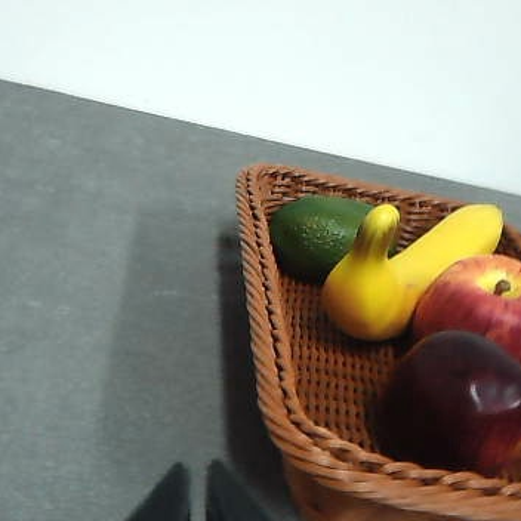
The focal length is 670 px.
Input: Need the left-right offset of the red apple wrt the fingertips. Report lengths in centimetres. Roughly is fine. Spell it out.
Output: fourteen centimetres to the right
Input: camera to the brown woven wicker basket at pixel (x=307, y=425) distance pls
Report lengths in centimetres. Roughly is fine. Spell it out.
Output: twenty-three centimetres
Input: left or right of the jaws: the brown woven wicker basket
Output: right
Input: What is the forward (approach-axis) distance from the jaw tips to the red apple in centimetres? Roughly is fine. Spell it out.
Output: twenty centimetres
